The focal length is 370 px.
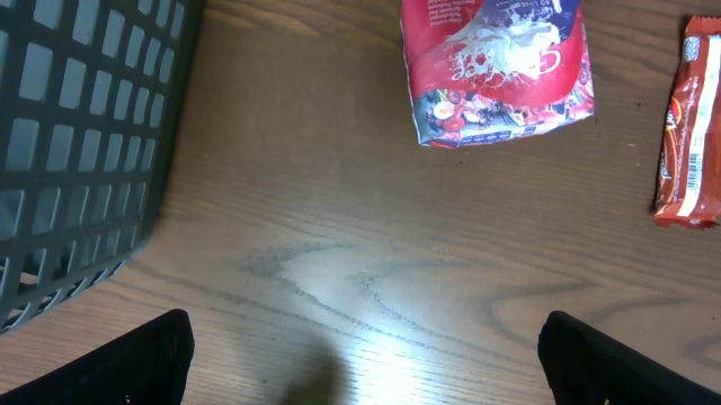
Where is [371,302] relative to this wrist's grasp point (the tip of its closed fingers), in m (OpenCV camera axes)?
(0.008, 0.059, 0.248)

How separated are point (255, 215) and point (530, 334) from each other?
0.279m

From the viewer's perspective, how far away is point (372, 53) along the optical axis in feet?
1.083

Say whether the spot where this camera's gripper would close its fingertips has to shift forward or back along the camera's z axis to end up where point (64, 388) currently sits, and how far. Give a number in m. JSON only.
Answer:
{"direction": "back", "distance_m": 0.036}

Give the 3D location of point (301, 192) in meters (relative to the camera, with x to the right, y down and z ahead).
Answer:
(-0.058, -0.009, 0.341)

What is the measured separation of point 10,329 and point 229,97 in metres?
0.229

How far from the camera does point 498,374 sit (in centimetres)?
34.0

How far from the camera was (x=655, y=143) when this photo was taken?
0.320 m

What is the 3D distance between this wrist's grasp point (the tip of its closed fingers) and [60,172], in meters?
0.214

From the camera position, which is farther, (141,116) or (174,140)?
(174,140)

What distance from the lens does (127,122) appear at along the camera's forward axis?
0.257 meters

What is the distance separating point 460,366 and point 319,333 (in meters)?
0.136

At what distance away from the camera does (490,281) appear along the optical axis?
0.335m

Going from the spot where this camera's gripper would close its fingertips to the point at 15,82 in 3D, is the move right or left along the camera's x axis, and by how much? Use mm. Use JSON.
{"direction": "left", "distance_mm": 160}

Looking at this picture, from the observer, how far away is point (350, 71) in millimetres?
332

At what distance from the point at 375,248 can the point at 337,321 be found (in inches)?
3.12

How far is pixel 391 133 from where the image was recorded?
1.092 feet

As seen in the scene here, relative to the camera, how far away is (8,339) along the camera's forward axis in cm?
36.7

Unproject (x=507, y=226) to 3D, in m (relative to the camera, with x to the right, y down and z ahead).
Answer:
(0.131, 0.022, 0.332)

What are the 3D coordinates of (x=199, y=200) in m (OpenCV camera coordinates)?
(-0.156, -0.002, 0.347)

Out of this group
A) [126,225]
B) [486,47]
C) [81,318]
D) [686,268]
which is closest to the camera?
[486,47]

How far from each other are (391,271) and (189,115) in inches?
9.42

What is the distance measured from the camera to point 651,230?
1.063ft

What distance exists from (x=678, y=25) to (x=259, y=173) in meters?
0.391

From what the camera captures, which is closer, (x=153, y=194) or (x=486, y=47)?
(x=486, y=47)

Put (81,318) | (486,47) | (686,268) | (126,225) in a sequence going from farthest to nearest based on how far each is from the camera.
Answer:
(81,318), (686,268), (126,225), (486,47)

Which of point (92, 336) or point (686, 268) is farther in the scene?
point (92, 336)
